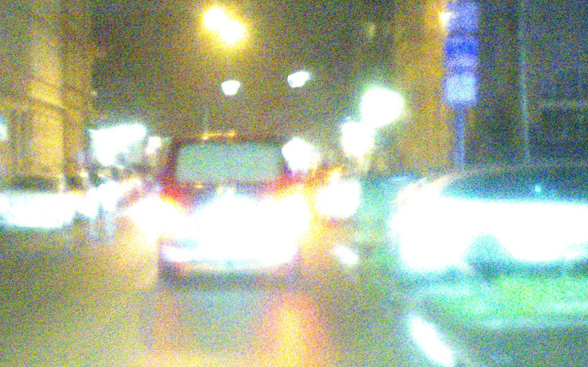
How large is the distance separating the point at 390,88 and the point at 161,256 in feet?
148

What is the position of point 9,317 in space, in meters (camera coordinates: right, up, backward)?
(-3.04, -1.42, -18.01)

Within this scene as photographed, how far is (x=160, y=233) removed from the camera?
20521 millimetres

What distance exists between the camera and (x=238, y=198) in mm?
20717

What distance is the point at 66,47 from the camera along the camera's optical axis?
78960 millimetres

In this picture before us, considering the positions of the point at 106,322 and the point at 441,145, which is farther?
the point at 441,145

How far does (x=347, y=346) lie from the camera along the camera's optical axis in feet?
49.1

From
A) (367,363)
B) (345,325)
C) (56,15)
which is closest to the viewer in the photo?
(367,363)

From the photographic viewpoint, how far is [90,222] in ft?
135

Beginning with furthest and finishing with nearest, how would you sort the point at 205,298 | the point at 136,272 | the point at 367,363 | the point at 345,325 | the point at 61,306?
the point at 136,272 > the point at 205,298 > the point at 61,306 > the point at 345,325 > the point at 367,363

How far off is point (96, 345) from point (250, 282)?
19.9ft

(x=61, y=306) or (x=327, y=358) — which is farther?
(x=61, y=306)

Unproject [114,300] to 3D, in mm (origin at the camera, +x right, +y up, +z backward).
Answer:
(-2111, -1374, -19942)

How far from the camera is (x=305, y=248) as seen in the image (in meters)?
20.8

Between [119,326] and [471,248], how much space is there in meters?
6.65

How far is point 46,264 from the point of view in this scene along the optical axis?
1599 inches

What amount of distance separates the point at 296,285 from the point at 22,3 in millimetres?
46107

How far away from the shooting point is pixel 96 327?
54.8ft

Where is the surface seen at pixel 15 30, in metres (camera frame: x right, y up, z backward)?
(-10.40, 5.67, -62.99)

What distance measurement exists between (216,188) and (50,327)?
4613 millimetres

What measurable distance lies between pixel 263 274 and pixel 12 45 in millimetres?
43283

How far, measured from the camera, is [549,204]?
21.7 meters
